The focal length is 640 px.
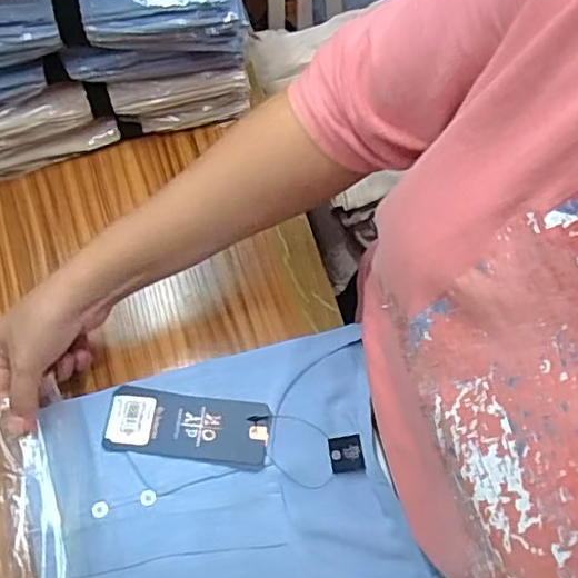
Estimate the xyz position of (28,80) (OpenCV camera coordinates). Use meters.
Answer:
(-0.211, -0.169, 0.518)

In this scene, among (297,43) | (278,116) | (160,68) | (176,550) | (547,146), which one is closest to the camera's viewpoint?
(547,146)

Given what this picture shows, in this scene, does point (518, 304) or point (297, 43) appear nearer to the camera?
point (518, 304)

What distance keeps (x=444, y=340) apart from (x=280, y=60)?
75.6 cm

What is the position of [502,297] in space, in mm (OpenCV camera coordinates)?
(85, 3, 254)

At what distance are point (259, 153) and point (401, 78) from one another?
10.7 centimetres

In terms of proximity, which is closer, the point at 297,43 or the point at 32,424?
the point at 32,424

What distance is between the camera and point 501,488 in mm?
252

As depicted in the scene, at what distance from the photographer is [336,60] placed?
37.9 cm

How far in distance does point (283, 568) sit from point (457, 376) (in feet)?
0.81

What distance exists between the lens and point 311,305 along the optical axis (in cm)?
56.0

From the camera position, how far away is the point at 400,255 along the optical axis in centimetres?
29.8

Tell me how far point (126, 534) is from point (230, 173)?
26.2 cm

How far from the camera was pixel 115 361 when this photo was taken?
61.6cm

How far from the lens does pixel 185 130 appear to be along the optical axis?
2.018ft

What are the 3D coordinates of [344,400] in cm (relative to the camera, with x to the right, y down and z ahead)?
(4.2, 8.5, 48.8)

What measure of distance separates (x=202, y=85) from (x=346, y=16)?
1.784ft

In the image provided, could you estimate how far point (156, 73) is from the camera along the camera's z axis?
0.55 meters

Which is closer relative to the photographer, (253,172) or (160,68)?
(253,172)

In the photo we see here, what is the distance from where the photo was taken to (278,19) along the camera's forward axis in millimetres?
1161

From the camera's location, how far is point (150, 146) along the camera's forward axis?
0.61 m

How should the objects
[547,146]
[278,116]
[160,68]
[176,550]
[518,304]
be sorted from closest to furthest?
[547,146] < [518,304] < [278,116] < [176,550] < [160,68]

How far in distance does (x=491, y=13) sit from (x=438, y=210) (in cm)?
8.8
